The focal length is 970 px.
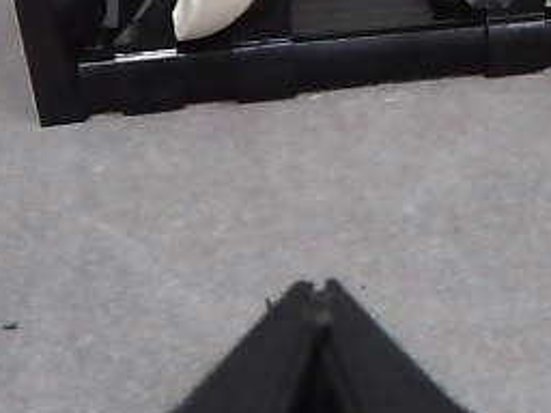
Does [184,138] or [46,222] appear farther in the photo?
[184,138]

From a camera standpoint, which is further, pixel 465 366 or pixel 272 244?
pixel 272 244

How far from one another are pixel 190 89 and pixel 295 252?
0.090 metres

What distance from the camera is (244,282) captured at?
292 millimetres

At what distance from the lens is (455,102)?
0.358 m

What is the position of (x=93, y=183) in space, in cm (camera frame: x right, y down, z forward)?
(-6.1, -0.8, 33.1)

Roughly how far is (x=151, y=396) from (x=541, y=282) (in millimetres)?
116

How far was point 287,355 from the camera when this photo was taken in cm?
10.7

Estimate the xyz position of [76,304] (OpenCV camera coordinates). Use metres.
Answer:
(-0.057, 0.028, 0.289)

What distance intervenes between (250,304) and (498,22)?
15.3 centimetres

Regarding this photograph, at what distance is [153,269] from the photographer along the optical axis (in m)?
0.298

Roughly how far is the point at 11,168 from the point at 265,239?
96 millimetres

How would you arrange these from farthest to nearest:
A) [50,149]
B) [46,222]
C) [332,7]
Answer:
1. [332,7]
2. [50,149]
3. [46,222]

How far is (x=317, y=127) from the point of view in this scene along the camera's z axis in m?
0.349

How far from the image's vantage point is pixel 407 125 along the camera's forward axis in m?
0.348

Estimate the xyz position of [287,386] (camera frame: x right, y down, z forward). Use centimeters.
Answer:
(0.1, 1.8, 10.0)

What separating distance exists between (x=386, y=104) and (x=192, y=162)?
0.076 metres

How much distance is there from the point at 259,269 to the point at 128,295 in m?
0.039

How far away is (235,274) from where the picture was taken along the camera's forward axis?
29.5cm

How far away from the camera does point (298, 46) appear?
356 millimetres

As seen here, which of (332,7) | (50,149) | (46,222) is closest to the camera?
(46,222)

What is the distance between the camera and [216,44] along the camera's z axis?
353 millimetres
